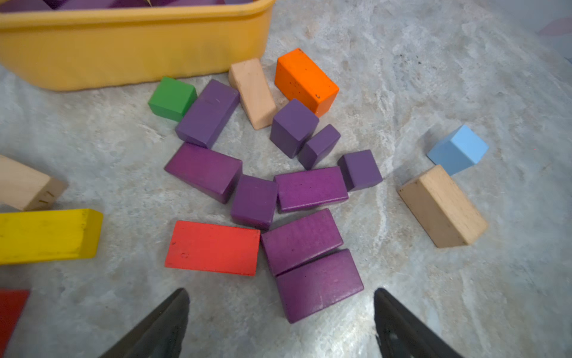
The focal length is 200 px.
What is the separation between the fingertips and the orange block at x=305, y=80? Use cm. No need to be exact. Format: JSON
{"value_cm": 18}
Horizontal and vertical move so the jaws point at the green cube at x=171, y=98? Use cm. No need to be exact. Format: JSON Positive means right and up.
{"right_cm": -10, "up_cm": 7}
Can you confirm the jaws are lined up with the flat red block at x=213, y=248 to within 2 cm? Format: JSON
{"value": false}
